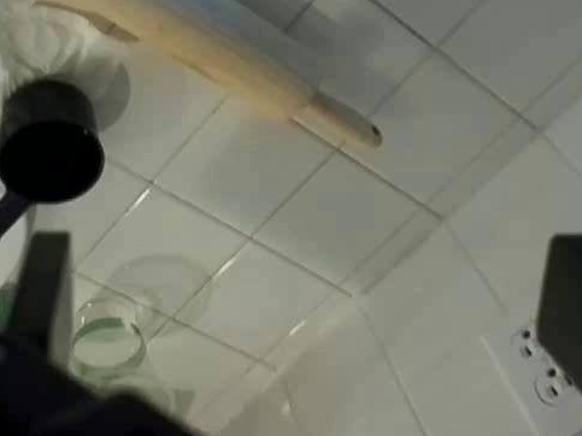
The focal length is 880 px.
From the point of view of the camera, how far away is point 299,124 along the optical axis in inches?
28.90

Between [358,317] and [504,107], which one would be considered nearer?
[504,107]

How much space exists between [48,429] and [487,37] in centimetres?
68.7

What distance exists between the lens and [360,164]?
30.67 inches

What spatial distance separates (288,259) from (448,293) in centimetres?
14.1

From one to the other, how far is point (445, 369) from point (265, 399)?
21.6 centimetres

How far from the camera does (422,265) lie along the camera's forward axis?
0.834m

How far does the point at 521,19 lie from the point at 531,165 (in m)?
0.130

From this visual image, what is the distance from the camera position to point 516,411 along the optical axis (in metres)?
0.701

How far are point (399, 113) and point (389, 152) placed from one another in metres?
0.038

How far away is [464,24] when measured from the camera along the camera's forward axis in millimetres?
720

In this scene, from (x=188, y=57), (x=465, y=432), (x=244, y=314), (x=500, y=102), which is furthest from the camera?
(x=244, y=314)

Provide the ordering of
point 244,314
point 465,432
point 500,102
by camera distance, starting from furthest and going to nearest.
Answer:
point 244,314
point 500,102
point 465,432

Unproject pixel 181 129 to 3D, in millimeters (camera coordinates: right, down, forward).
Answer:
(-89, -71, 706)

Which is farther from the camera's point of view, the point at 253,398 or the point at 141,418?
the point at 253,398

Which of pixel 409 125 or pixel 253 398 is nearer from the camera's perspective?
pixel 409 125

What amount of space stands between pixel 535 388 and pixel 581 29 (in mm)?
289

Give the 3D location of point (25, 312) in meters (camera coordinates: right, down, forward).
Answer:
(-0.039, 0.014, 0.126)

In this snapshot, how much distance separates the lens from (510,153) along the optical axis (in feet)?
2.674

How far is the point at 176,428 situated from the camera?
94 millimetres

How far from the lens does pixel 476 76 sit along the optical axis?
75.5 centimetres

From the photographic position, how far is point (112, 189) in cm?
72.4

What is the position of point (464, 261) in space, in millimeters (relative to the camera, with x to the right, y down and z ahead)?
(146, 37, 801)
